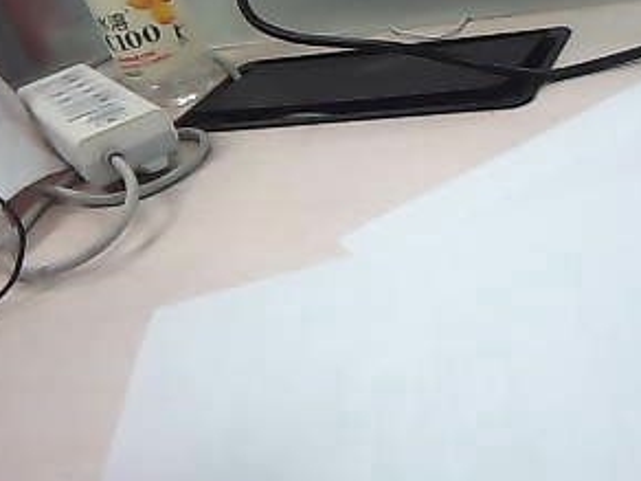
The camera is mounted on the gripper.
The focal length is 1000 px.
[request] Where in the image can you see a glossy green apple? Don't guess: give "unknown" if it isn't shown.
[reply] unknown
[request] Locate a black tablet with one point. Don't guess: give "unknown" if it isn't shown.
[reply] <378, 77>
